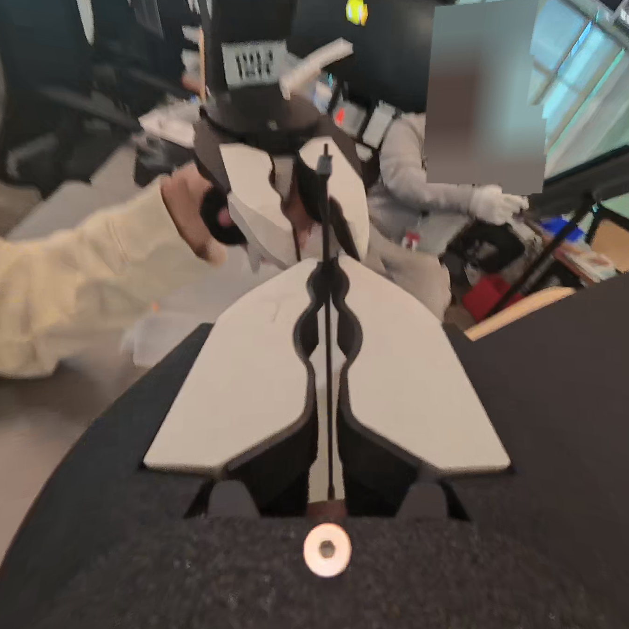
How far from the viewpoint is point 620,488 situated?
303 millimetres

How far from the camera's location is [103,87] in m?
1.712

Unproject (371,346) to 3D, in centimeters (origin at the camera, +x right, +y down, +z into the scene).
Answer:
(1.4, 0.7, 8.8)

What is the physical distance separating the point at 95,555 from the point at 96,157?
4.688 ft

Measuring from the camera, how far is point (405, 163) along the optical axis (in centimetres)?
126.3

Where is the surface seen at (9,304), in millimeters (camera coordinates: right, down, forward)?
(-278, -11, 357)

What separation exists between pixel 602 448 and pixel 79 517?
1.319ft

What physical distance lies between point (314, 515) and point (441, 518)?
1.252 ft

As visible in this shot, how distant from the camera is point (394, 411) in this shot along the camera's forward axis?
0.073 meters

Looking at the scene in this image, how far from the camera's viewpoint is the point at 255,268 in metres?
0.227

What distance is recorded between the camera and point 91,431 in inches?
2.82

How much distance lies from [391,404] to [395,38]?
13.538 ft

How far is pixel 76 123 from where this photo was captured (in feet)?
3.265

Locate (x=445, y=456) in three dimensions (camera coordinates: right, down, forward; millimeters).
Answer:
(23, 24, 65)

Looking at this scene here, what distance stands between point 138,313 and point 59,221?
15.95 inches

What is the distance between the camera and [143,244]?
320 mm

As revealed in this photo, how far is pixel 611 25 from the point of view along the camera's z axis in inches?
162.30
